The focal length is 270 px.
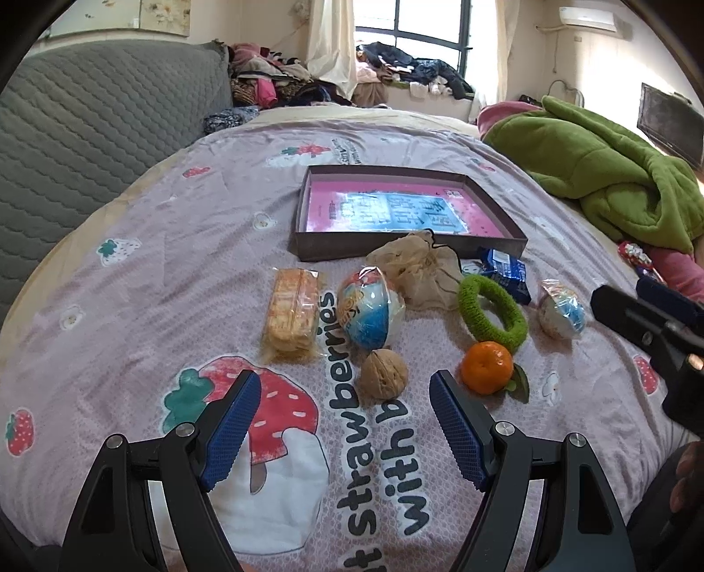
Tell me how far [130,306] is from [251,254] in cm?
15.2

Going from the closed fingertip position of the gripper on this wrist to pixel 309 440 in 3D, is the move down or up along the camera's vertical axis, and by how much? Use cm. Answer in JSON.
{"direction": "down", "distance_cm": 5.3}

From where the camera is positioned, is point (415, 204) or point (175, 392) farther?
point (415, 204)

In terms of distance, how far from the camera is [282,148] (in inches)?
22.73

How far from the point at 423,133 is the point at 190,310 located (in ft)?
2.80

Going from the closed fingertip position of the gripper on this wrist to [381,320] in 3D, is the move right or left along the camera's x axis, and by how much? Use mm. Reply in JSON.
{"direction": "right", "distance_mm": 24}

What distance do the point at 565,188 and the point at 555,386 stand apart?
2.187ft

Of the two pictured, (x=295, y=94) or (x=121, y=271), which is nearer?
(x=121, y=271)

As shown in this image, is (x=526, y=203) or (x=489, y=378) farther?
(x=526, y=203)

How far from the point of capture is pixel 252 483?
13.1 centimetres

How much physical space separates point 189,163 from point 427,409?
2.342 feet

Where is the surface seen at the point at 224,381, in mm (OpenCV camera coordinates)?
(-91, 59, 180)

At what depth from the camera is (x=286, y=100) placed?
1425mm

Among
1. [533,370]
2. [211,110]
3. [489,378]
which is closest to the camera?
[489,378]

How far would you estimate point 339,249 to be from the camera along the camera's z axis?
0.955 ft

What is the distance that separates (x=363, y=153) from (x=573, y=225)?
49.0 centimetres

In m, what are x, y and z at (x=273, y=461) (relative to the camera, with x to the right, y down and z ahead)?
(-0.045, 0.098, 0.142)

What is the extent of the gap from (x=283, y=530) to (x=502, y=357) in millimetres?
182

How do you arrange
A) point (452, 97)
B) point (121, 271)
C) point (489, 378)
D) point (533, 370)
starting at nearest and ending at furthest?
1. point (489, 378)
2. point (533, 370)
3. point (121, 271)
4. point (452, 97)

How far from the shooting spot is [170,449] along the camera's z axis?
0.06 metres

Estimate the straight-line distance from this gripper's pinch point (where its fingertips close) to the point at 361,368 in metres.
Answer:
0.05

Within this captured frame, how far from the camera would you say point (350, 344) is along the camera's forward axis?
21.4cm

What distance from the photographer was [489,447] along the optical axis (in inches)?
2.57

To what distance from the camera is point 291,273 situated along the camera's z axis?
0.24 metres

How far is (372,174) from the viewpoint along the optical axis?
440 millimetres

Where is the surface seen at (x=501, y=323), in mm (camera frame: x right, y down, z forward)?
(143, 20, 223)

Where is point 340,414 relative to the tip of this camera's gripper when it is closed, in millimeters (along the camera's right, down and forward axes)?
(-5, 40, 39)
